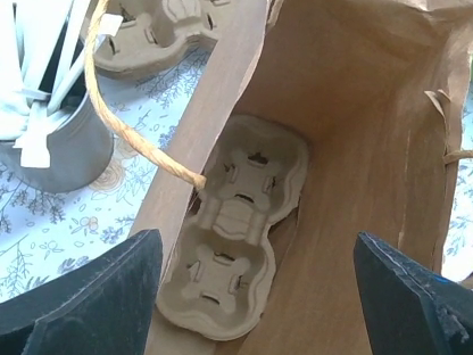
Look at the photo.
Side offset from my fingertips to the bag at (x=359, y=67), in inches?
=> From here, 2.7 inches to the right.
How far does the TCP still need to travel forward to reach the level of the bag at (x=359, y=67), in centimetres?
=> The bag at (x=359, y=67) is 17.9 centimetres ahead.
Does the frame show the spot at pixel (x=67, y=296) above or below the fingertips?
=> The spot at pixel (x=67, y=296) appears below the fingertips in the frame.
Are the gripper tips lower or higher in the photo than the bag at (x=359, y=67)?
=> The gripper tips are lower in the photo.
